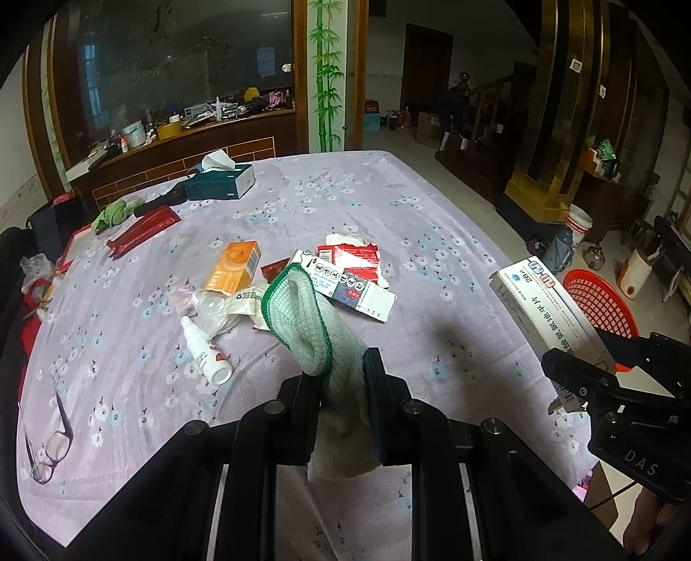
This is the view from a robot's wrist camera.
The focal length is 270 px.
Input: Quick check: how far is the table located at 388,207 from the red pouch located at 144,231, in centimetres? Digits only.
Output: 49.9
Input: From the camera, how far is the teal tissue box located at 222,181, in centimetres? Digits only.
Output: 48.6
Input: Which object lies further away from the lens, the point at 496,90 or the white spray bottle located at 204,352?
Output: point at 496,90
